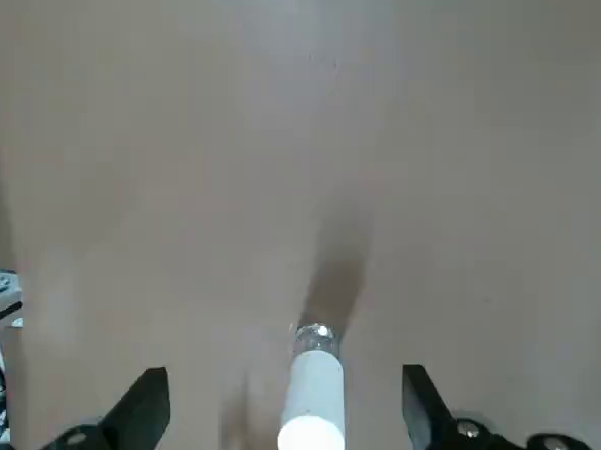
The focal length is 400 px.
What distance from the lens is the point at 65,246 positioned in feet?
1.66

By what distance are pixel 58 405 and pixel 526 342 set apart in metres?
0.64

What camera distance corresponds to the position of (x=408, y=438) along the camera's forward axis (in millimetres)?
536

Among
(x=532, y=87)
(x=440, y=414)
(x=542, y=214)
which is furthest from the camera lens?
(x=542, y=214)

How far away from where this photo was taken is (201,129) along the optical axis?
1.511ft

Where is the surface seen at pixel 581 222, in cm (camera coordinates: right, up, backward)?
(33.0, 0.3, -45.4)

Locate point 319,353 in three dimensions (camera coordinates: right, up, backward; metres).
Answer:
(0.021, -0.142, -0.438)

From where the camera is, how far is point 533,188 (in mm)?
449

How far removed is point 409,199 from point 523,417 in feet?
1.12

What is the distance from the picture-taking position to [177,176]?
0.47 meters

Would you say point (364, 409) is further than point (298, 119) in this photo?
Yes

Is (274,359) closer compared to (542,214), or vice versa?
(542,214)

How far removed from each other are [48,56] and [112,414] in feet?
1.57

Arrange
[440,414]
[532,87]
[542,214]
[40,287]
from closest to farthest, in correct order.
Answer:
[440,414], [532,87], [542,214], [40,287]

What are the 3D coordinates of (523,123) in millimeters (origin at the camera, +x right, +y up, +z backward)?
(248, 113, -434)

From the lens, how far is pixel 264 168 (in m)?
0.47

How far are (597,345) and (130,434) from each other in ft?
1.89

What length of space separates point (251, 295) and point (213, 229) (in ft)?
0.32

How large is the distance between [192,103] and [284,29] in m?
0.13

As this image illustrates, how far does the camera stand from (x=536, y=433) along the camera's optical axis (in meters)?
0.52

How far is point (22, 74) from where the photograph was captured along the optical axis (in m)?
0.46

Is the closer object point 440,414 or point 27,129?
point 440,414

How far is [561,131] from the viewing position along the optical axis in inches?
17.04
